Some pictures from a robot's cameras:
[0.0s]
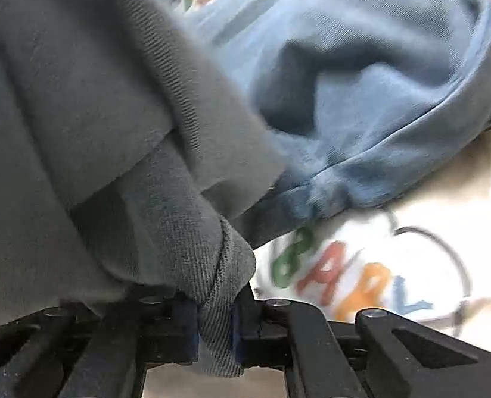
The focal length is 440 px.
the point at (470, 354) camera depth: 7.7 cm
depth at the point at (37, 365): 7.0 cm
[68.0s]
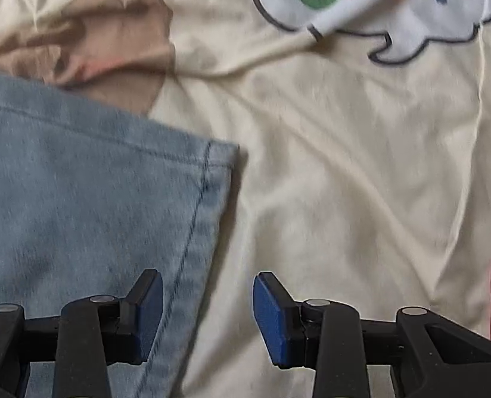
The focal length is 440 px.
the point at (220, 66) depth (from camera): 26.3 cm
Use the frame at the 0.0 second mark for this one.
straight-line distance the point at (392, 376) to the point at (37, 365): 6.4 cm
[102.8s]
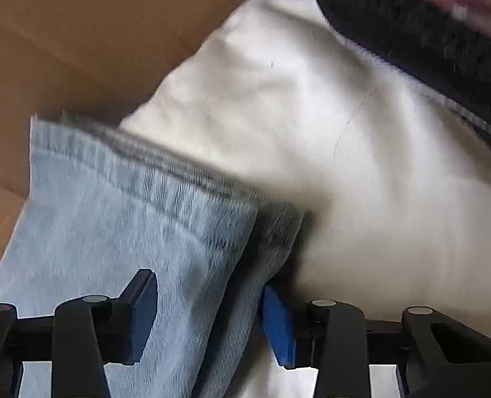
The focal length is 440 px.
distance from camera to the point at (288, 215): 15.3 cm
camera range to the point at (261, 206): 15.2 cm
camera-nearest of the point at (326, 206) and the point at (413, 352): The point at (413, 352)
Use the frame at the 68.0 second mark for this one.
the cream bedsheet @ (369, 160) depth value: 23.7 cm
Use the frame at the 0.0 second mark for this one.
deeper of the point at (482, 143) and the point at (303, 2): The point at (303, 2)
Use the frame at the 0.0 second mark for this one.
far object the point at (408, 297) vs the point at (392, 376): The point at (408, 297)
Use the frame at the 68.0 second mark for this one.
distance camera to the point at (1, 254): 25.1 cm
